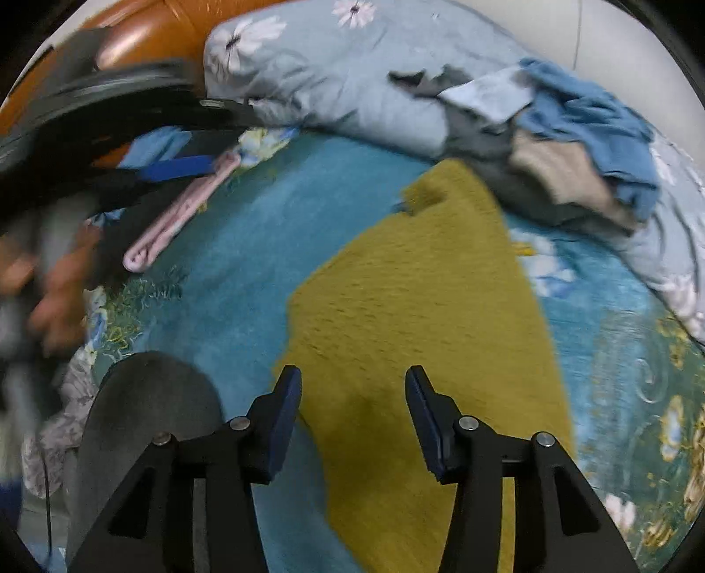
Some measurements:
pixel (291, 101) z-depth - 42 cm
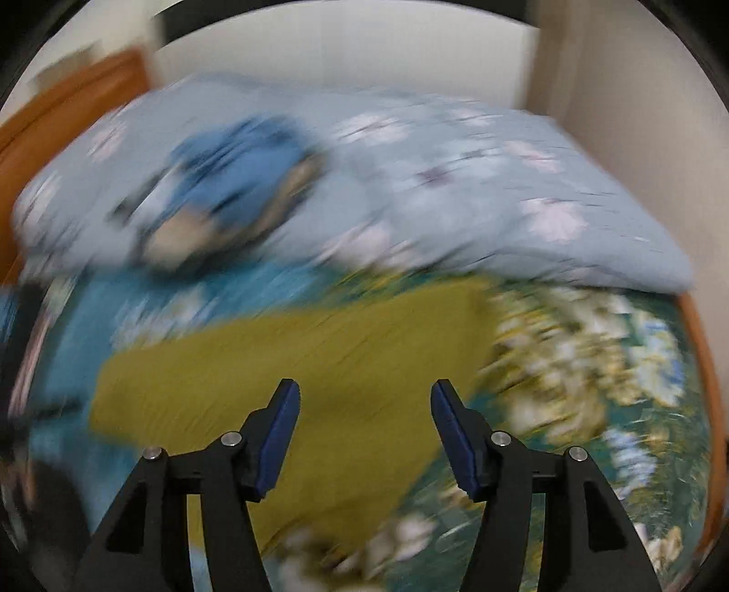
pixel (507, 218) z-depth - 38 cm
